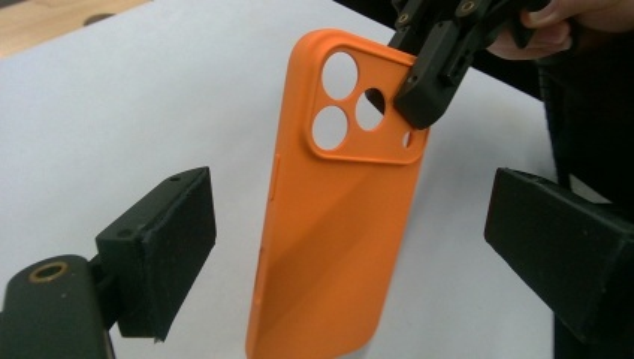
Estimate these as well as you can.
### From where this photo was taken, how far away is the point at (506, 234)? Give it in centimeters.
7.9 cm

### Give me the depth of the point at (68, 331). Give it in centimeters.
4.8 cm

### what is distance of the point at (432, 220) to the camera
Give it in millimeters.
279 mm

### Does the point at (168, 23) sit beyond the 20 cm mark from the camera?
yep

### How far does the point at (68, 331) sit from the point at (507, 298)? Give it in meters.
0.282 m

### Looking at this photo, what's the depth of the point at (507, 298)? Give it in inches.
9.8 in

